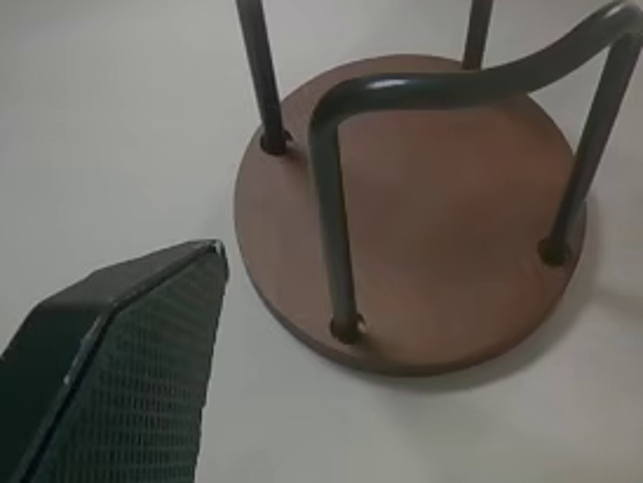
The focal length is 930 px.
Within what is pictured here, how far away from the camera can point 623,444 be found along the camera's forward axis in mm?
252

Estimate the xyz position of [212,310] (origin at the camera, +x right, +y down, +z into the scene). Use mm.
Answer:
(-11, 7, 104)

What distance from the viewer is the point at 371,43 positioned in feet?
1.012

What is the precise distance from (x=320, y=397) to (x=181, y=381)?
17.0 centimetres

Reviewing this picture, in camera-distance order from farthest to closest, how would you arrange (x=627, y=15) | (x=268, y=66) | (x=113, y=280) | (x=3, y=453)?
1. (x=268, y=66)
2. (x=627, y=15)
3. (x=113, y=280)
4. (x=3, y=453)

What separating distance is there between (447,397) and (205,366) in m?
0.168

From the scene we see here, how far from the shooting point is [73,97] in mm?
304

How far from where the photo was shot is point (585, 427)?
25.4 centimetres

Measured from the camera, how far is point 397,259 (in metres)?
0.270

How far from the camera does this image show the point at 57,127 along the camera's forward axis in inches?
11.79

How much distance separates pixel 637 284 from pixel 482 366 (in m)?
0.054

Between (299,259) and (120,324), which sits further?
(299,259)

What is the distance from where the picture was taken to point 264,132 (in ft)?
0.892

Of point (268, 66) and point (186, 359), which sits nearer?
point (186, 359)

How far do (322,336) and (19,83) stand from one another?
0.430 feet

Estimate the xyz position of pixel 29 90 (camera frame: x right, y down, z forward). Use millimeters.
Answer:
(-91, -48, 306)

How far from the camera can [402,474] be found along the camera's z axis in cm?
25.1

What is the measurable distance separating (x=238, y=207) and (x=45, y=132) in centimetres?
6.8

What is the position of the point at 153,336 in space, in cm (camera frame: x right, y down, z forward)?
(-1.4, 0.8, 8.5)

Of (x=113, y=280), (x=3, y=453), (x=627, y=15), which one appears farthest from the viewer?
(x=627, y=15)

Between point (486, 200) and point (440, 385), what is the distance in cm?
5.8

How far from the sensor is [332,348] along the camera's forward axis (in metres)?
0.260
